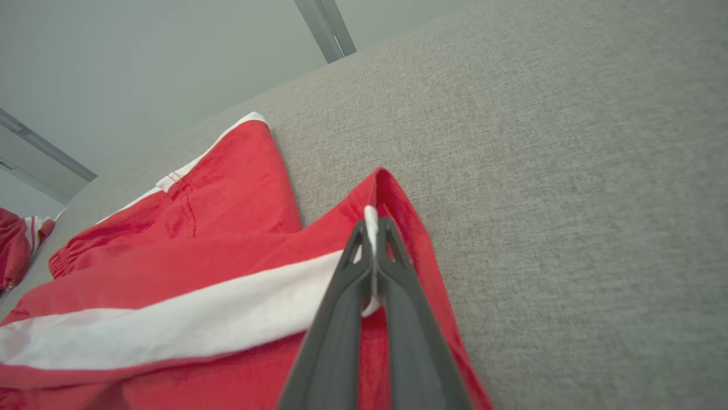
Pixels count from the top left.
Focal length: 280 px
From where this photo was taken, how far away is the point at 596,331? No need to be exact.
Answer:
3 inches
Along the viewing direction, how far away is the point at 513,53? No need to be exact.
Answer:
7 inches
How far does the point at 271,272 lie from the point of view of this shot? No need to be exact.
Answer:
4 inches
Distance to the point at 169,32 exceeds distance to the point at 638,335 by how much? No need to be exact.
Answer:
21 inches
Depth to the point at 680,214, please. No need to be exact.
Answer:
4 inches
